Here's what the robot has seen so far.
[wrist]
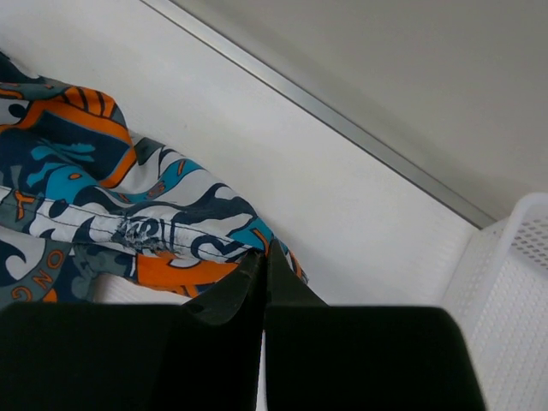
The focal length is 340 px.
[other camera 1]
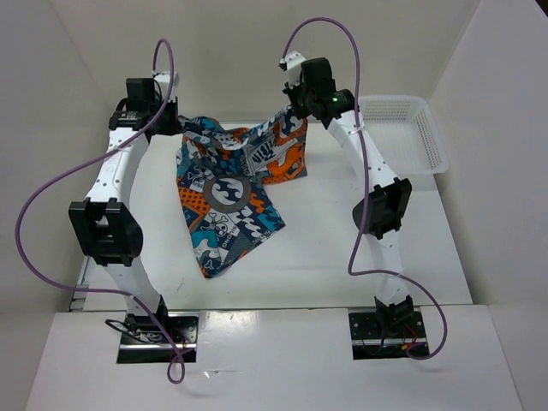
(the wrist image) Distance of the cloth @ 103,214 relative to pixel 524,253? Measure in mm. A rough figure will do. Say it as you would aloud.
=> five hundred sixteen millimetres
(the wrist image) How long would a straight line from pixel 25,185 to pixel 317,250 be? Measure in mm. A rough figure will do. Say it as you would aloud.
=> three hundred thirteen millimetres
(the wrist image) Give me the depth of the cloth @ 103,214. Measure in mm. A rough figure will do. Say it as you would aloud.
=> three hundred four millimetres
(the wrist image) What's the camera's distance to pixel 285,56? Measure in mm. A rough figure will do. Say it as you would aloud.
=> four hundred four millimetres
